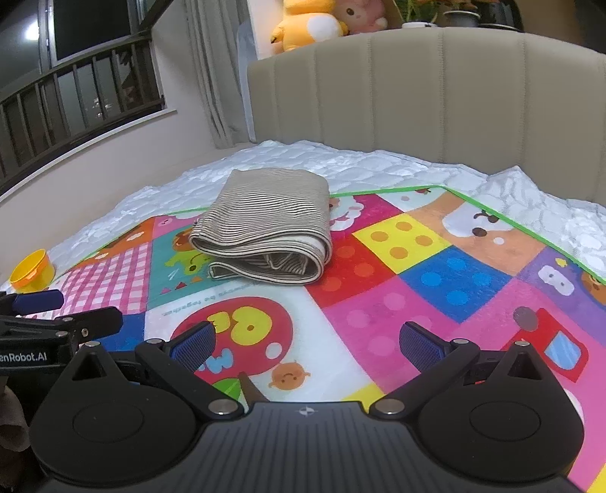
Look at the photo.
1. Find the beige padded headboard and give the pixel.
(435,94)
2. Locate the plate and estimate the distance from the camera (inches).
no plate in this image
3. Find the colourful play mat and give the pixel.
(435,288)
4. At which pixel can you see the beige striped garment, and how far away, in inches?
(264,231), 11.8 inches
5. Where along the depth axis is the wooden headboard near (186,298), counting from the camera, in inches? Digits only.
not in the image
